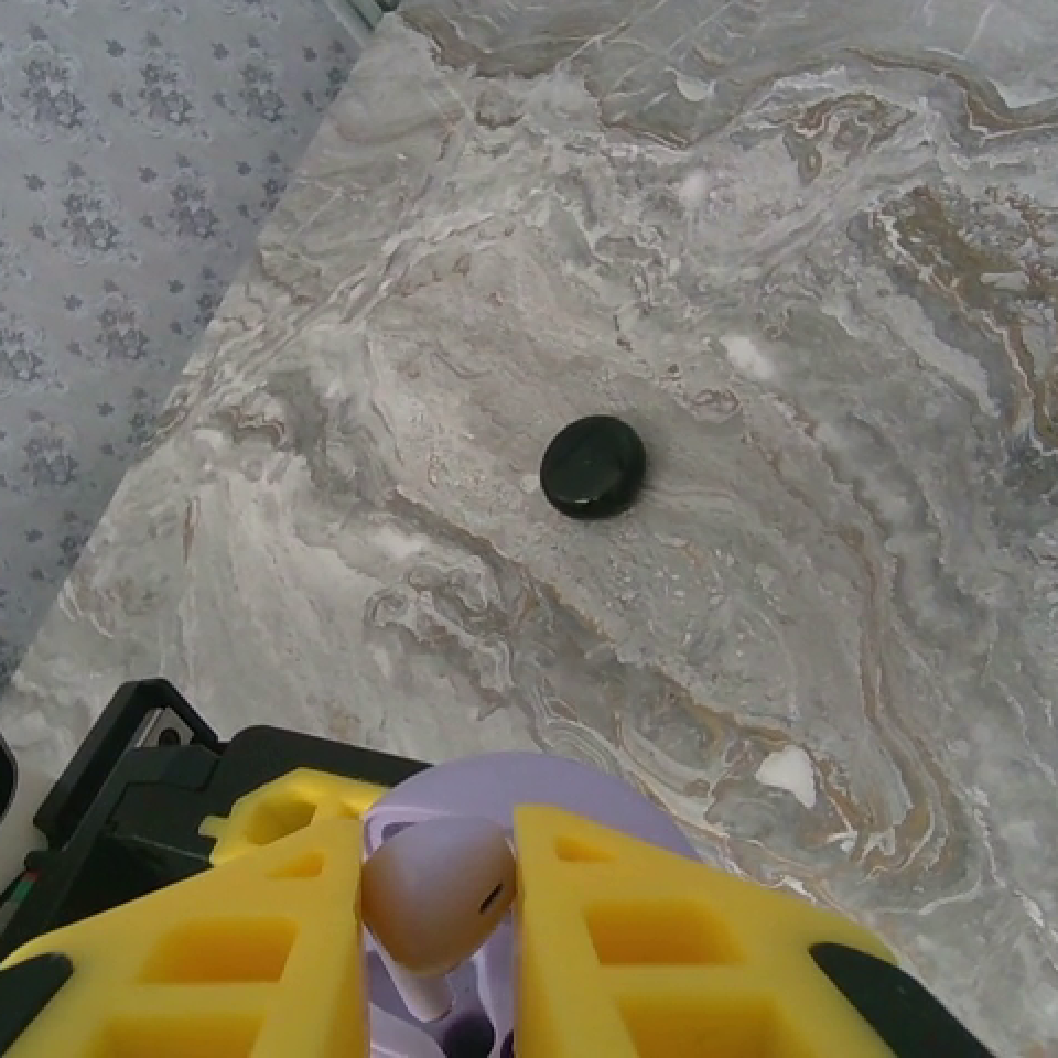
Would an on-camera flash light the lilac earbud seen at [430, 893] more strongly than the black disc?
Yes.
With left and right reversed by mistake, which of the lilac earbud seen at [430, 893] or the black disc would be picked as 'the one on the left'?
The black disc.
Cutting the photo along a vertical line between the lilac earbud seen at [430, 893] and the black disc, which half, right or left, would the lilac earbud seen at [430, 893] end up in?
Left.
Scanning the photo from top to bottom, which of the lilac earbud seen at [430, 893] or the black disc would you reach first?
The black disc.
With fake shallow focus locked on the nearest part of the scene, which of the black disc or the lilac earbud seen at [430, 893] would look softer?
The black disc.
